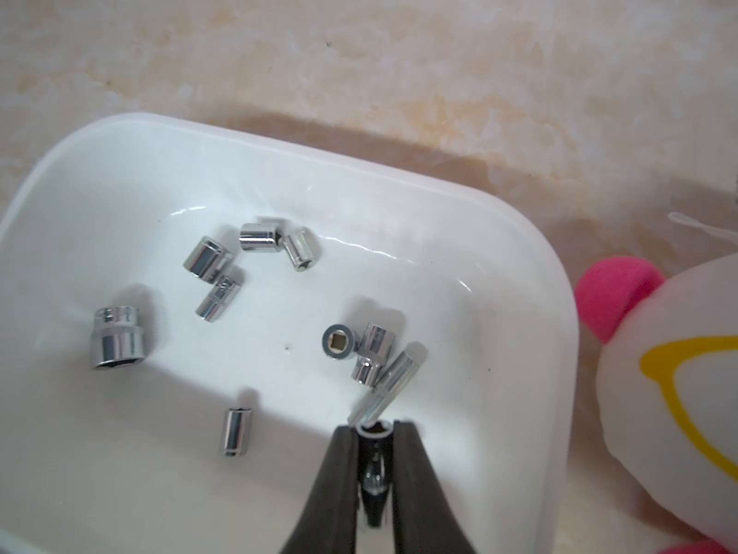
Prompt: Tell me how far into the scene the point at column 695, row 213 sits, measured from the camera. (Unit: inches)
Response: 7.2

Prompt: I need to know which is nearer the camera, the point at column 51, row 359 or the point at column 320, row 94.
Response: point at column 51, row 359

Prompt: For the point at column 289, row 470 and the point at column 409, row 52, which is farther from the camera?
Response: point at column 409, row 52

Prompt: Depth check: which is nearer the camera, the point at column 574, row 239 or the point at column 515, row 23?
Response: point at column 574, row 239

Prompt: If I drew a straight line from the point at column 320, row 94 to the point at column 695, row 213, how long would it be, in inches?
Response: 9.9

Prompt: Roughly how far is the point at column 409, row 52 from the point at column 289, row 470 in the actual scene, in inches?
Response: 10.6

